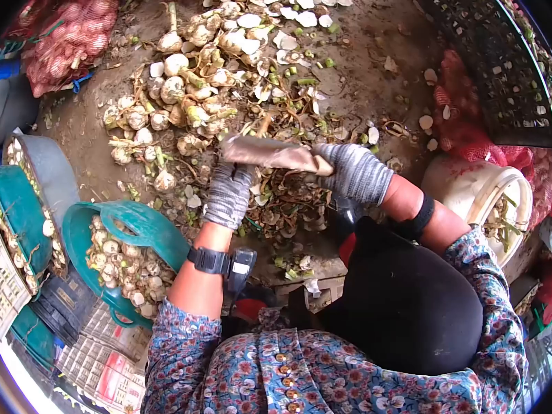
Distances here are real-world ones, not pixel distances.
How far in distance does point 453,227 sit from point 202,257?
373 mm

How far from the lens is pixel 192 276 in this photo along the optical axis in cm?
28.1

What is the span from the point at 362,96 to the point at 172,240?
55.0 centimetres

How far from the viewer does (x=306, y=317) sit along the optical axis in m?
0.301

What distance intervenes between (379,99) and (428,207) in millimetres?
284

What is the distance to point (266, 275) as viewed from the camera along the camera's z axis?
64.1 cm

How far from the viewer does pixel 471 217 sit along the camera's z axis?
0.262 metres

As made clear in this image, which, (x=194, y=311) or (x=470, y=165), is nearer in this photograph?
(x=194, y=311)

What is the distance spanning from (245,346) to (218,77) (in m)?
0.446

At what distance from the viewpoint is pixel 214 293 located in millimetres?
305

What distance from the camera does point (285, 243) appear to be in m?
0.568

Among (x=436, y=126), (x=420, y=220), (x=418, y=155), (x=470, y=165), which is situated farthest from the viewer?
(x=418, y=155)

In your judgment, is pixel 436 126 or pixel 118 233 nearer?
pixel 118 233

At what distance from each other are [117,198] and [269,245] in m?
0.503

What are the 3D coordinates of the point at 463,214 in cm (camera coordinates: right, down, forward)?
(37.6, 1.3, 29.8)

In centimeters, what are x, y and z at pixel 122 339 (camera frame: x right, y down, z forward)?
(-70.2, 60.4, 63.7)

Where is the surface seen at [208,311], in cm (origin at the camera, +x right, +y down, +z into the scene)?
(-10.2, 16.0, 28.5)

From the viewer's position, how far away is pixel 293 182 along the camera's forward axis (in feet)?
1.436

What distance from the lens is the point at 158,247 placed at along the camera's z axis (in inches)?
15.76

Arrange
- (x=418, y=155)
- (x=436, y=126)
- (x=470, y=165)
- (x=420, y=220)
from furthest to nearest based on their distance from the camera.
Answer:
(x=418, y=155)
(x=436, y=126)
(x=470, y=165)
(x=420, y=220)

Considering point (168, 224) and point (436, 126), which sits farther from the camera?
point (168, 224)

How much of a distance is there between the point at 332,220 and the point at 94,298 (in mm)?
1197

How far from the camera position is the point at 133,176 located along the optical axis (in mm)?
507
